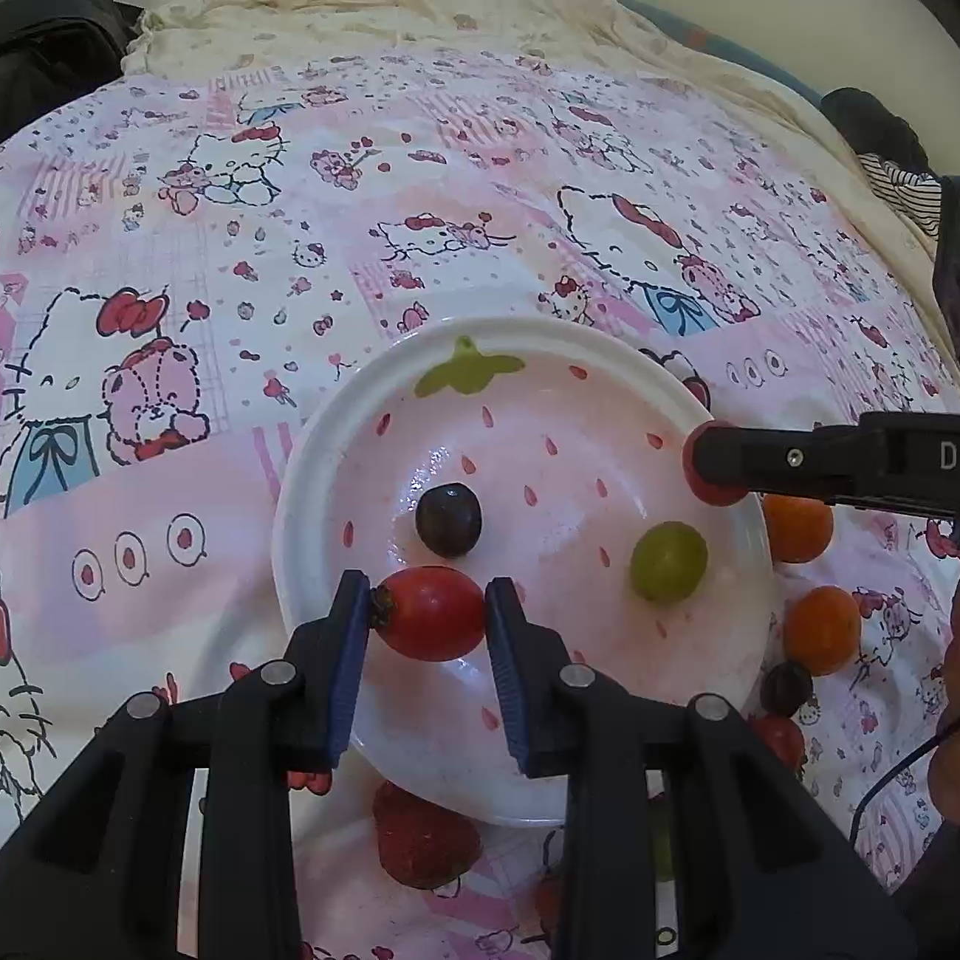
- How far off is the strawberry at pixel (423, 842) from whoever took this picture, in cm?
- 9.9 centimetres
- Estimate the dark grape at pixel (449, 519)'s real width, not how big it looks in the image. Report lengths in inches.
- 0.9 inches
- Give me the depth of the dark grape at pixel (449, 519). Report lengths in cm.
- 15.6 centimetres
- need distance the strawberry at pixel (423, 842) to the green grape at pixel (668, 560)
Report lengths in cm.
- 13.0 centimetres
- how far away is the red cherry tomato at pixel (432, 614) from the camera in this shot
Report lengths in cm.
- 11.2 centimetres
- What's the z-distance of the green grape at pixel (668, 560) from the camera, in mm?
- 153 millimetres
